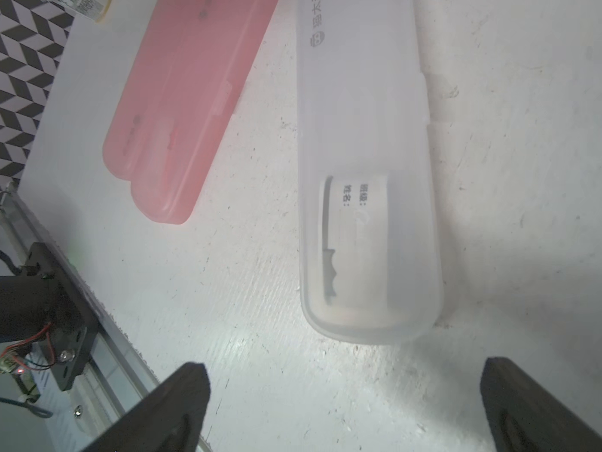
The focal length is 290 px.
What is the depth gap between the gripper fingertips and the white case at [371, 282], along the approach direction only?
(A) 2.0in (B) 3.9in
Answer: A
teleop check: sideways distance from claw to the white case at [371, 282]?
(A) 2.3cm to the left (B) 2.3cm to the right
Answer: B
